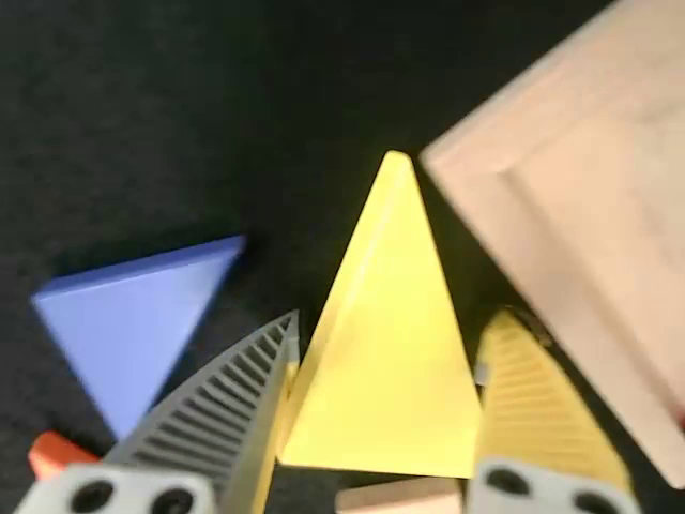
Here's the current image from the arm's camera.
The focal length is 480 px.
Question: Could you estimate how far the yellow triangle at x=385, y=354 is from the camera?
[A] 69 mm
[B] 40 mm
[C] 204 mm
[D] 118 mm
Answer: D

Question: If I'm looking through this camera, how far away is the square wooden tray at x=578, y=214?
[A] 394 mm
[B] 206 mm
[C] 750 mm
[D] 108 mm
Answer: D

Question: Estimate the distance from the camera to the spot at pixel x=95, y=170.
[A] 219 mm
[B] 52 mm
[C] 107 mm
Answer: C

